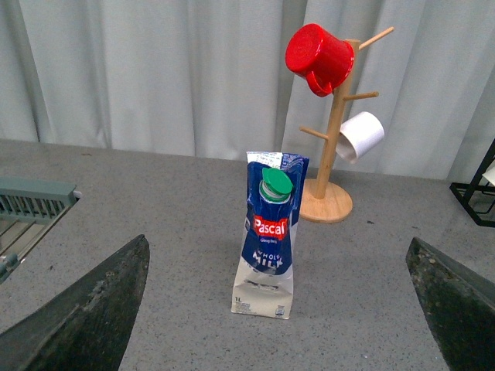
Compute the real length of the cup located at (x=361, y=131). I make the cup located at (x=361, y=131) about 88 millimeters.
Determine the physical width of the cup located at (x=361, y=131). roughly 62 millimeters
Need the red mug's length. It measures roughly 93 millimeters.
For the red mug, is its width over 50 millimeters? Answer yes or no. Yes.
